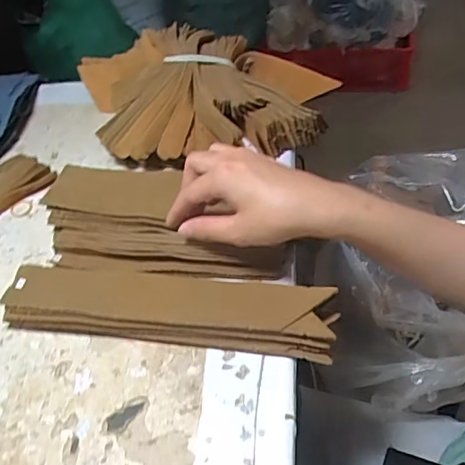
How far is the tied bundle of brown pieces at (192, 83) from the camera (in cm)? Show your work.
Endpoints: (89, 93), (340, 81)
True size ≈ 27.1 cm
Size in pixels = sqrt((340 - 89)^2 + (93 - 81)^2) = 251 px
Focal length ≈ 490 px
Distance = focal length * true size / size in pixels = 490 * 27.1 / 251 = 52.9 cm
